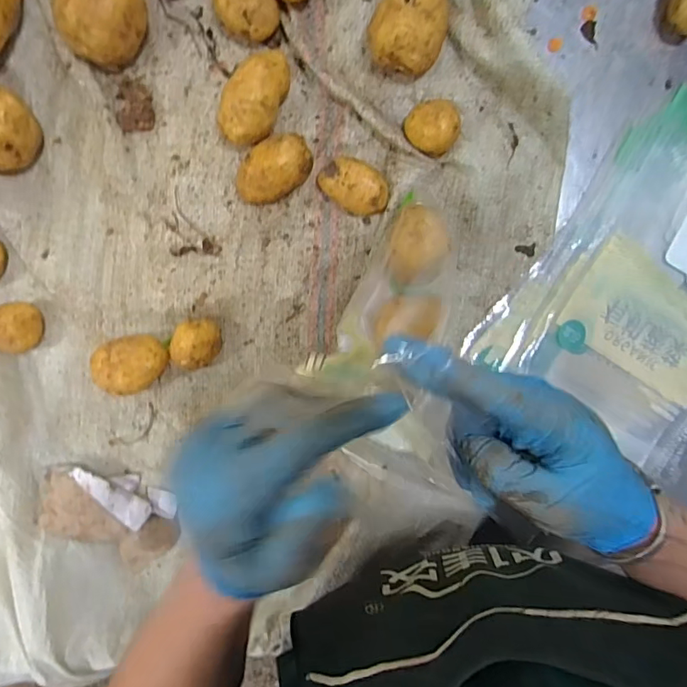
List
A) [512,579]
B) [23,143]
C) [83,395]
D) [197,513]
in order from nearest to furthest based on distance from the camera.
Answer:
1. [197,513]
2. [512,579]
3. [23,143]
4. [83,395]

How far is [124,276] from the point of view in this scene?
48.5 centimetres

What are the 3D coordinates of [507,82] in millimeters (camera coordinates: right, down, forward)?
(152, -242, 446)

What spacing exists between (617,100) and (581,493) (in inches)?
16.63

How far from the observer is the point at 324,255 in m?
0.487

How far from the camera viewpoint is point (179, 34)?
45.1 centimetres

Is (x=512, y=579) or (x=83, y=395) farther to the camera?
(x=83, y=395)

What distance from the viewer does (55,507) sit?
479 millimetres

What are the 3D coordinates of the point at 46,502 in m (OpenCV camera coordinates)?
(-0.294, 0.158, 0.478)

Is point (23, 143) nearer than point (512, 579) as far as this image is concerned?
No

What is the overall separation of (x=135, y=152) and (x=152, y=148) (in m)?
0.017

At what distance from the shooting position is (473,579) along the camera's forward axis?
0.360 meters

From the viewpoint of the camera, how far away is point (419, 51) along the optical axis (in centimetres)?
42.0

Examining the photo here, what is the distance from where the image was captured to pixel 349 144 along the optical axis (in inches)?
18.47

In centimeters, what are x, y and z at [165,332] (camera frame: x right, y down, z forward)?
(-18.3, -1.1, 49.4)

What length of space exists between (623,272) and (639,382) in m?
0.120

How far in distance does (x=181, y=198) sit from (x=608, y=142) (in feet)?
1.388

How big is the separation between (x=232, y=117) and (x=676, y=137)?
1.391ft

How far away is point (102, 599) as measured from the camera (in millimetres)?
498

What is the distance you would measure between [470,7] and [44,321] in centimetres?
50.4

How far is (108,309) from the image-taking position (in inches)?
19.02

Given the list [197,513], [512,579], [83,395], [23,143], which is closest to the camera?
[197,513]

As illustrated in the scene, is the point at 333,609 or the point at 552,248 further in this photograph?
the point at 552,248
